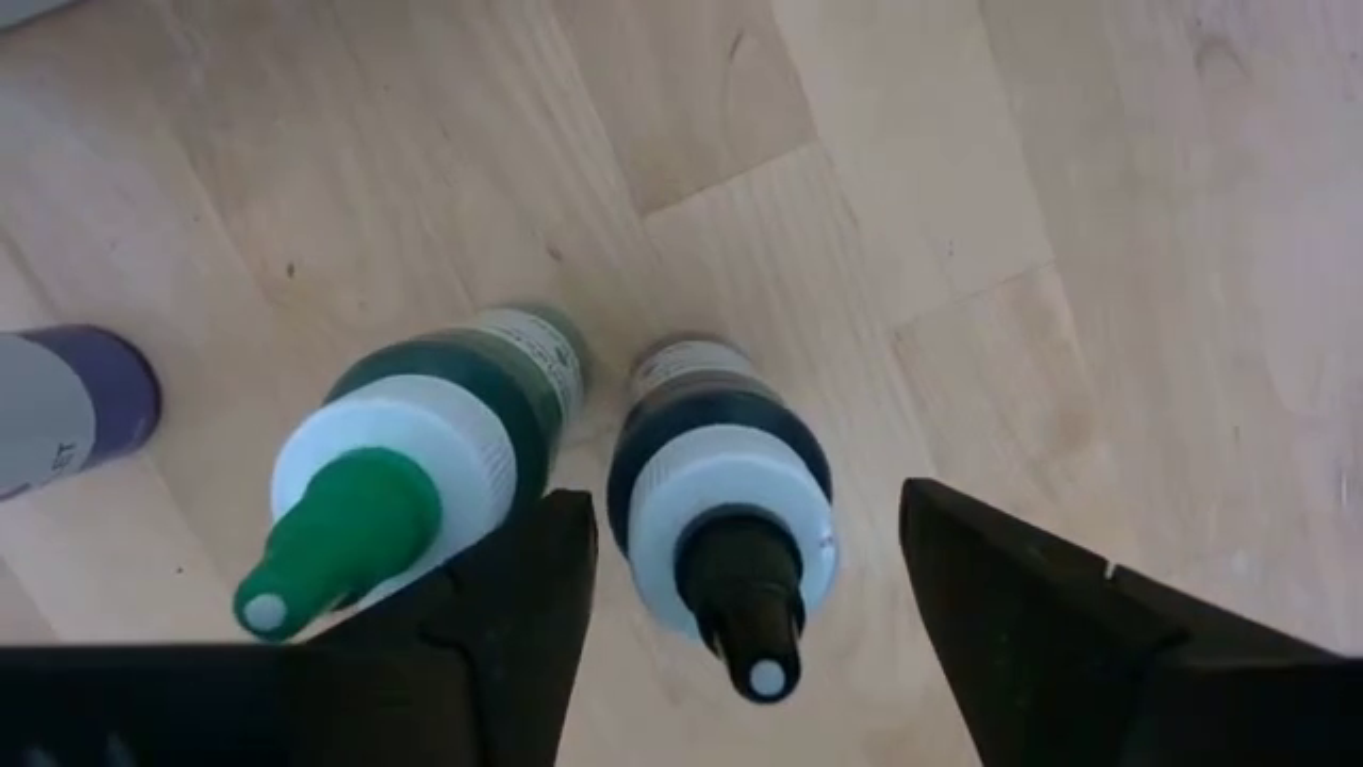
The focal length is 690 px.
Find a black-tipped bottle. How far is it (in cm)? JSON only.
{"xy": [727, 508], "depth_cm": 8.5}
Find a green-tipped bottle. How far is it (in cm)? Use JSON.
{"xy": [403, 501], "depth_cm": 7.3}
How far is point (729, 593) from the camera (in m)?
0.072
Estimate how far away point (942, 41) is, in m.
0.168
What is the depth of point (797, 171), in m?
0.172
